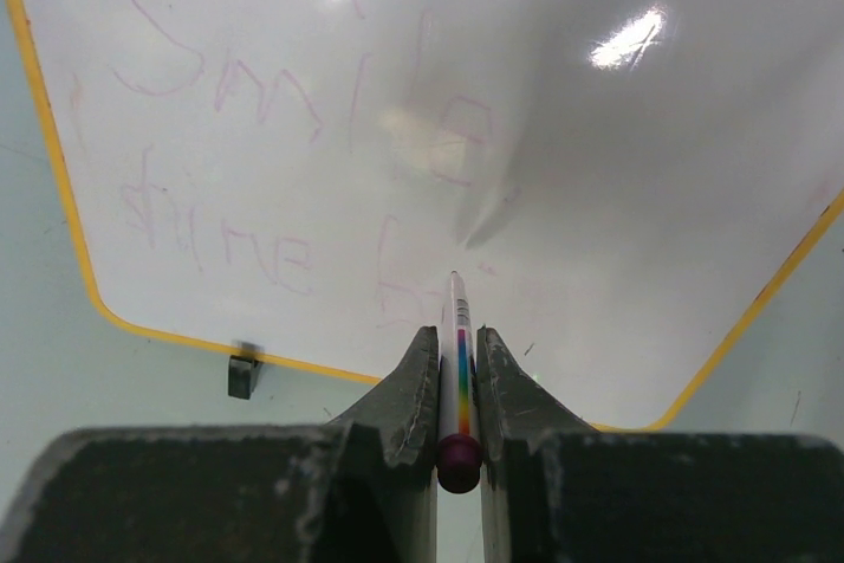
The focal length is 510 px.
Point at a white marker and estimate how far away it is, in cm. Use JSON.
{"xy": [459, 350], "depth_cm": 12.6}
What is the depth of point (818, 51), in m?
0.186
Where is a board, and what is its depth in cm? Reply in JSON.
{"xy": [619, 185], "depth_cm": 22.2}
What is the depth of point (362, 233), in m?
0.244
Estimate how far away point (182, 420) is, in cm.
31.0
